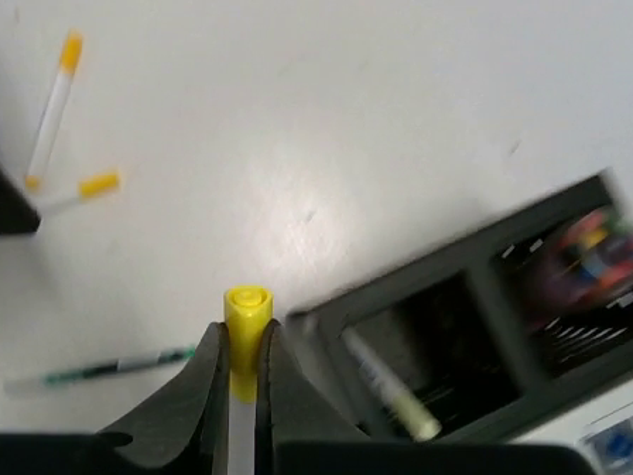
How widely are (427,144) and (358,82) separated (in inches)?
2.94

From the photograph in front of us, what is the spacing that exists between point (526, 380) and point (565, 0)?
0.348m

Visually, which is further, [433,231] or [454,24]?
[454,24]

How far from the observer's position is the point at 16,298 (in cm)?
39.3

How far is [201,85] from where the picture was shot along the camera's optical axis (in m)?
0.437

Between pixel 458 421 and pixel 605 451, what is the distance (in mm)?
117

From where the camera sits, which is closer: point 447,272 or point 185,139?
point 447,272

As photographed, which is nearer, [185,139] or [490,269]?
[490,269]

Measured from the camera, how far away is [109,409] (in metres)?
0.391

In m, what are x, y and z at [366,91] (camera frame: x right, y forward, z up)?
(0.039, 0.456, 0.117)

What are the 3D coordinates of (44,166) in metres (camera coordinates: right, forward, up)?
(-0.207, 0.410, 0.055)

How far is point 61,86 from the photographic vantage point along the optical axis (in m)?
0.421

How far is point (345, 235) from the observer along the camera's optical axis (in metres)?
0.436

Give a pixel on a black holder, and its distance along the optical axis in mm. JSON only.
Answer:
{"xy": [592, 245], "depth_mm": 297}

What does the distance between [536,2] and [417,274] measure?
31.1 centimetres

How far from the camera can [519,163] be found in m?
0.466

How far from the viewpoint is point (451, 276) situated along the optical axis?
0.312m

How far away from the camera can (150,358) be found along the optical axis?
1.308ft
